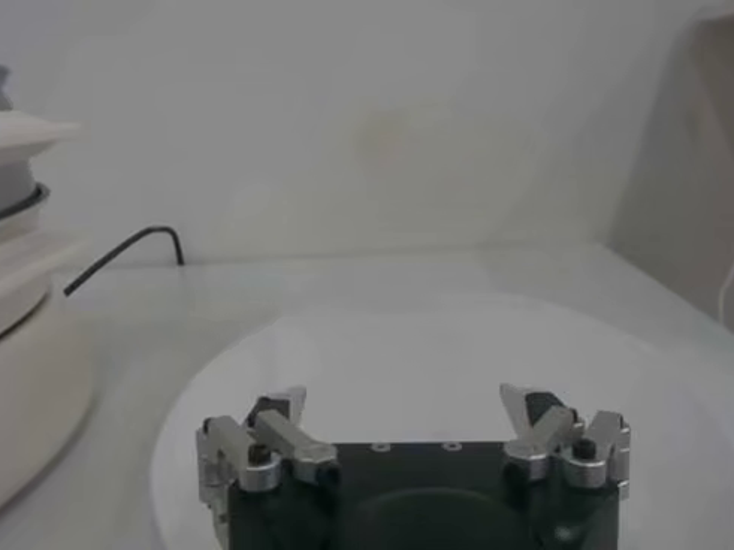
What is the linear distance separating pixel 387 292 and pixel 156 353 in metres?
0.22

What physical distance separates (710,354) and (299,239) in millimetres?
437

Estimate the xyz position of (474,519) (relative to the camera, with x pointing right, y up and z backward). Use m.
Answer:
(0.028, -0.063, -0.125)

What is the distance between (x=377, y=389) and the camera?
345 mm

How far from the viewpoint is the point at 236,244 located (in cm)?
61.1

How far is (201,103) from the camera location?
557 millimetres

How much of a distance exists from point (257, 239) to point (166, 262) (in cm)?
11.9

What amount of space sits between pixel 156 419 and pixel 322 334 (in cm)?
13.0

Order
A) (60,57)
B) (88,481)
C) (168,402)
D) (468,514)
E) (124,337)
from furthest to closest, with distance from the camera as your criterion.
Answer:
(60,57), (124,337), (168,402), (88,481), (468,514)

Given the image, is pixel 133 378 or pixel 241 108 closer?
pixel 133 378

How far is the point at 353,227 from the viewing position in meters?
0.61

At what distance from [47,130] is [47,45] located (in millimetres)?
394

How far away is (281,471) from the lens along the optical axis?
0.14m

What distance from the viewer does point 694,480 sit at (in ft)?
0.80

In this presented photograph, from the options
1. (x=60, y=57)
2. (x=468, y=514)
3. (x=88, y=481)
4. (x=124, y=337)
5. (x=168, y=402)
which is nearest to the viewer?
(x=468, y=514)

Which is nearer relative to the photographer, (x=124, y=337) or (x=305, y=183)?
(x=124, y=337)

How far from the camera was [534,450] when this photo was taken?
145mm

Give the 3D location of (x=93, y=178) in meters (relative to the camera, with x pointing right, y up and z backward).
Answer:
(-0.318, 0.112, -0.581)

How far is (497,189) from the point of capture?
0.59 meters

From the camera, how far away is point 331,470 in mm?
141

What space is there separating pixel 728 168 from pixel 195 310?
0.64 m

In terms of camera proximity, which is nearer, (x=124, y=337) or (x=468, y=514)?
(x=468, y=514)

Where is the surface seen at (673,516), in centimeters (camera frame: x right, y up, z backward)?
(15.0, -11.8, -23.1)
